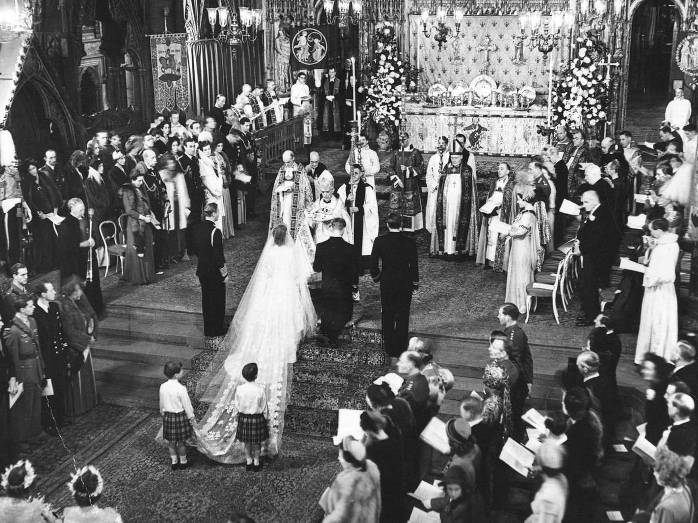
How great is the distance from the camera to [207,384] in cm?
995

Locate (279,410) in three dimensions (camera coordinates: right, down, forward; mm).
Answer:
(-714, 1533, 9283)

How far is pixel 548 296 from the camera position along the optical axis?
443 inches

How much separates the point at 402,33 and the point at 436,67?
116 cm

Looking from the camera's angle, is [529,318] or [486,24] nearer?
[529,318]

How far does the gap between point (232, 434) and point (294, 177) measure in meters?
5.06

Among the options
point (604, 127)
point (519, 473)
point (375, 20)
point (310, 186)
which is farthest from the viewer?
point (375, 20)

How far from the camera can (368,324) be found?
10854 millimetres

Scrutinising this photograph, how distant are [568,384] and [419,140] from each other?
42.7 ft

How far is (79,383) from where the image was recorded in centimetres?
961

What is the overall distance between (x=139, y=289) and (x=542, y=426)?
6.72 metres

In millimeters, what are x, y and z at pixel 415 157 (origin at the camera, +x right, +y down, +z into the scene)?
(987, -1551, 13526)

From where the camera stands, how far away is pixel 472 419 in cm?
679

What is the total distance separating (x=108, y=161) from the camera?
43.0 feet

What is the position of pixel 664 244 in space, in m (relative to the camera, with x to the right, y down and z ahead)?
(3.08, -0.17, 8.88)

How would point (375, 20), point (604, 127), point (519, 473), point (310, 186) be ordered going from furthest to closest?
1. point (375, 20)
2. point (604, 127)
3. point (310, 186)
4. point (519, 473)

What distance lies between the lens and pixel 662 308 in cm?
917

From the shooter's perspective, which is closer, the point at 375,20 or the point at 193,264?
the point at 193,264

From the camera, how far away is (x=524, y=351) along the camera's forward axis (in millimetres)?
8023

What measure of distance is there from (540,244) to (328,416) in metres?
4.11

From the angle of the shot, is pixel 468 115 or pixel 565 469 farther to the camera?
pixel 468 115

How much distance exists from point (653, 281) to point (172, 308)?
590cm

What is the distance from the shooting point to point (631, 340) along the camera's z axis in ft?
34.1
